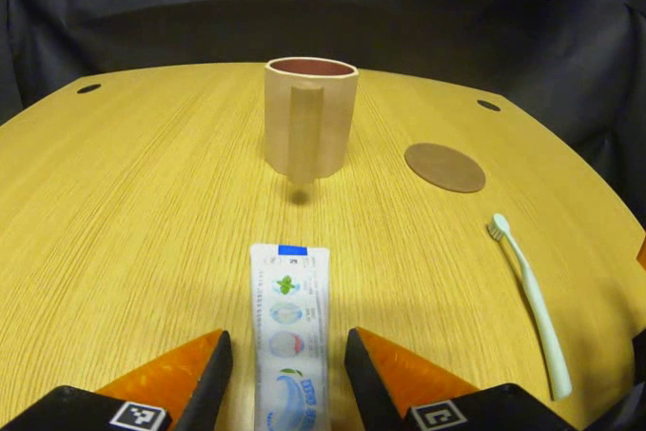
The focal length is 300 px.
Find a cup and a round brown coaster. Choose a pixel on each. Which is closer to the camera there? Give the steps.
Cup: pixel (309, 114), depth ≈ 19.3 cm
Round brown coaster: pixel (436, 162), depth ≈ 28.2 cm
Depths: 19.3 < 28.2
Closer to the camera: cup
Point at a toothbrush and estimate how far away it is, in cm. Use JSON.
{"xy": [499, 228], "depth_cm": 19.9}
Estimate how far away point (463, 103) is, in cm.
45.8
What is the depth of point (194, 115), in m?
0.350
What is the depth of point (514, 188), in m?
0.262
